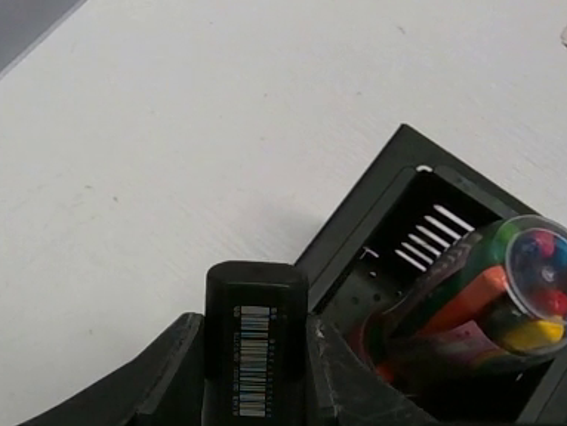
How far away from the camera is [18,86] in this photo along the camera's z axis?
1.204 ft

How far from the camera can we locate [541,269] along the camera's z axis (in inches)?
7.15

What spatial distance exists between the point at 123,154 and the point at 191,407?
268mm

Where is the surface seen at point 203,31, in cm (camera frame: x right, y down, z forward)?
(-5.2, -11.7, 38.7)

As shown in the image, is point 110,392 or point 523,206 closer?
point 110,392

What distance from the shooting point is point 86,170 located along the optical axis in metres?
0.349

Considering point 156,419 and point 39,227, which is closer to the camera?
point 156,419

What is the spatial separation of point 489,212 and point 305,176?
0.517 ft

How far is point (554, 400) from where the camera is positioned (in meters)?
0.190

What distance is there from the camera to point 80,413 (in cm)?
8.1

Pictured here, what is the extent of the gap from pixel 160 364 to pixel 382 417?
4.3 centimetres

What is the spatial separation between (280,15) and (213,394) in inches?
12.19

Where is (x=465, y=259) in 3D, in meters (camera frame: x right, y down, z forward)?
(0.059, 0.015, 0.189)

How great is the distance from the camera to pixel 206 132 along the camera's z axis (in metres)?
0.362

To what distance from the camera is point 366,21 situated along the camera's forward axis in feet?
1.302

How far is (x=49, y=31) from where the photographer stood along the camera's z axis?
38.2 centimetres

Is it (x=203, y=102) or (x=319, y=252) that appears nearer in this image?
(x=319, y=252)

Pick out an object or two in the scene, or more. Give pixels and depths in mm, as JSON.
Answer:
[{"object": "black organiser box", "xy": [406, 175], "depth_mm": 216}]
